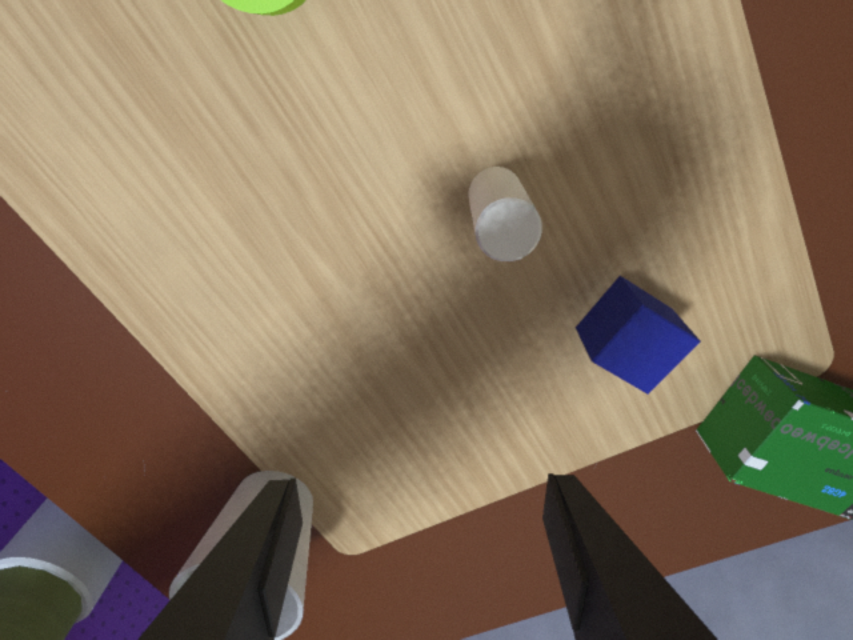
Compared with the jaws, the box @ (785, 436) is off to the right.
For the TCP to aim directly at the cylinder, the required in-plane correction is 3.7 cm right and 3.5 cm up.
Aligning the TCP with the cube @ (635, 336) requires a shift to the right.
In the gripper's forward direction, the gap from the tips to the box @ (785, 436) measures 14.3 cm.
The distance from the fingertips to pixel (836, 274) is 31.5 cm.
In this image, pixel (259, 128) sits on the gripper's left.
